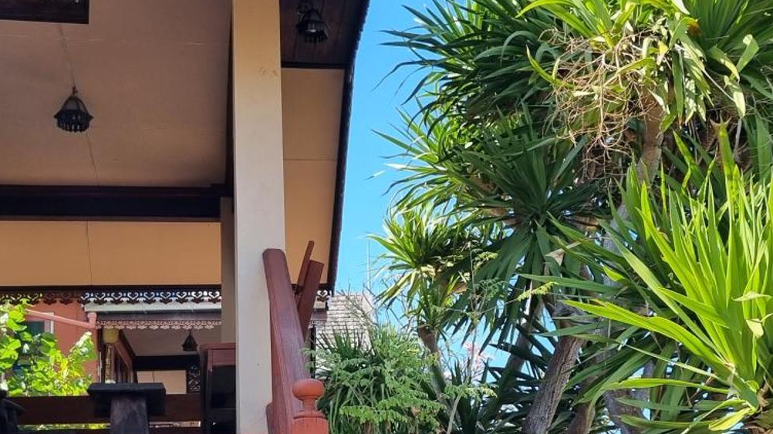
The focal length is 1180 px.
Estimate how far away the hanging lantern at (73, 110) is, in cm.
795.3
